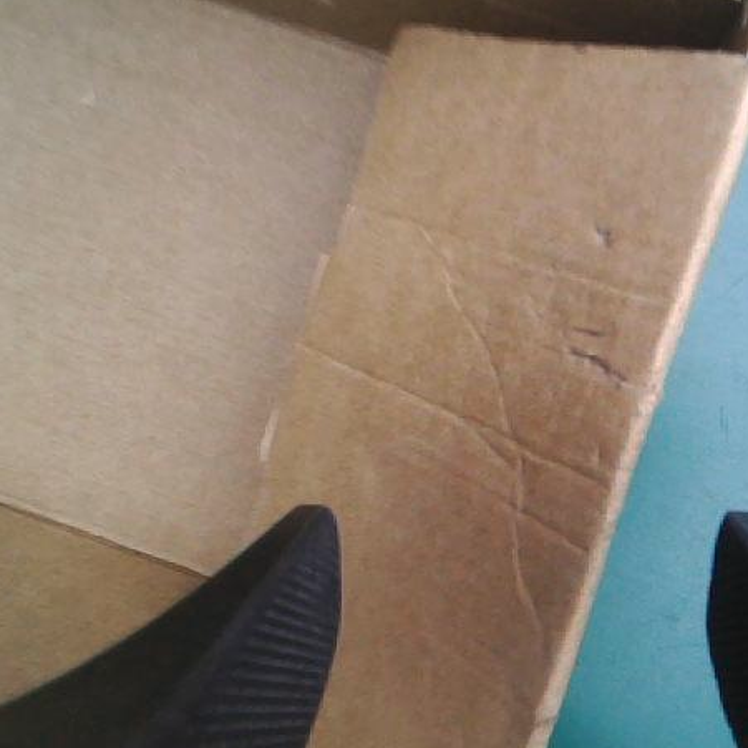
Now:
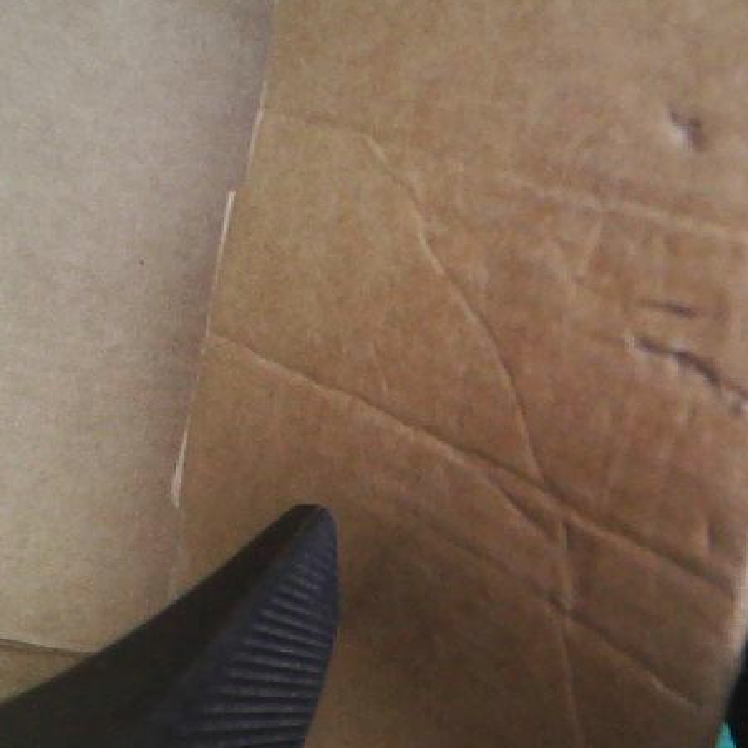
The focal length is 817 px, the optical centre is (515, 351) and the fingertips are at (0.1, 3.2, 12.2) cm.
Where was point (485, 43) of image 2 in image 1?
[497, 179]
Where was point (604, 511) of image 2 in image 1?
[544, 447]
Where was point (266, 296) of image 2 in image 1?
[342, 321]
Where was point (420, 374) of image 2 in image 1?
[440, 371]
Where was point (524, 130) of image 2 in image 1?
[516, 229]
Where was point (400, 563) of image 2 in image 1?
[418, 489]
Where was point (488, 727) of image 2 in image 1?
[465, 585]
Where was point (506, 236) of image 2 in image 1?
[501, 289]
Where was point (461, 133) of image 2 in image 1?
[479, 228]
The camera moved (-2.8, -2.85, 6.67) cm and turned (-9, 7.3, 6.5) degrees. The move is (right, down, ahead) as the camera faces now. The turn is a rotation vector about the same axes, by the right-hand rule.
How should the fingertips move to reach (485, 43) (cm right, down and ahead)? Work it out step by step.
Match in image 1: (497, 179)
Lens distortion: small
Without the rotation = (497, 179) rotated by (9, -7.3, -6.5) degrees = (360, 46)
Shift in x = 360 − 485 = -125 px
Pixels from centre = 360 − 515 = -155 px
Depth = (focal length × move right − pixels from centre × move ahead) / shift = (817 × (-2.8) − (-155) × 6.67) / (-125) = (-2287.6 − (-1033.85)) / (-125) = -1253.75 / (-125) = 10.0 cm
Right of the camera = (x − centre x) × depth / focal length = (485 − 515) × 10.0 / 817 = -0.4 cm
Down from the camera = (y − centre y) × depth / focal length = (43 − 351) × 10.0 / 817 = -3.8 cm
Offset = (right, down, depth) − fingertips = (-0.4, -3.8, 10.0) − (0.1, 3.2, 12.2) = (-0.5, -7.0, -2.2) cm
Between the fingers? no
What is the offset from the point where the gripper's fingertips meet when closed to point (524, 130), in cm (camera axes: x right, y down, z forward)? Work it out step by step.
Match in image 1: (516, 229)
Lens distortion: small
Without the rotation = (516, 229) rotated by (9, -7.3, -6.5) degrees = (387, 99)
Shift in x = 387 − 524 = -137 px
Pixels from centre = 387 − 515 = -128 px
Depth = (focal length × move right − pixels from centre × move ahead) / shift = (817 × (-2.8) − (-128) × 6.67) / (-137) = (-2287.6 − (-853.76)) / (-137) = -1433.84 / (-137) = 10.5 cm
Right of the camera = (x − centre x) × depth / focal length = (524 − 515) × 10.5 / 817 = 0.1 cm
Down from the camera = (y − centre y) × depth / focal length = (130 − 351) × 10.5 / 817 = -2.8 cm
Offset = (right, down, depth) − fingertips = (0.1, -2.8, 10.5) − (0.1, 3.2, 12.2) = (0.0, -6.0, -1.7) cm
Between the fingers? no
